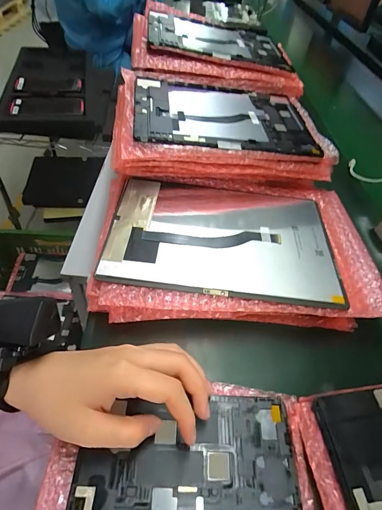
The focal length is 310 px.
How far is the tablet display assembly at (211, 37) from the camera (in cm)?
56.8
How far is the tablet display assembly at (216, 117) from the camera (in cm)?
44.3
